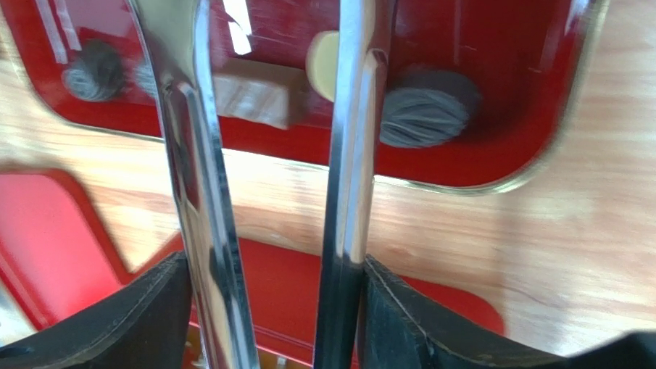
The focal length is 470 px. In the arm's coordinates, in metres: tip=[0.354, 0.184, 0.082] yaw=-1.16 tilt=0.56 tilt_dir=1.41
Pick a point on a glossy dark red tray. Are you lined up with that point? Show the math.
Glossy dark red tray: at (499, 26)
Going straight down, the gripper lands at: (341, 170)
Error right in the image ~ 0.047 m
Error up in the image ~ 0.063 m
Image right, in the arm's axes = (cos(yaw), sin(yaw)) = (cos(-1.16), sin(-1.16)) = (0.399, -0.917)
Image up, in the arm's axes = (-sin(yaw), cos(yaw)) = (0.917, 0.399)
Move = error right * image right + error up * image up = 0.047 * (0.399, -0.917) + 0.063 * (0.917, 0.399) = (0.077, -0.018) m
New position = tip + move = (0.354, 0.184) + (0.077, -0.018) = (0.431, 0.166) m
Distance to move = sqrt(0.077**2 + (-0.018)**2) = 0.079 m
Lined up (within 0.02 m)? 0.079 >= 0.02, so no
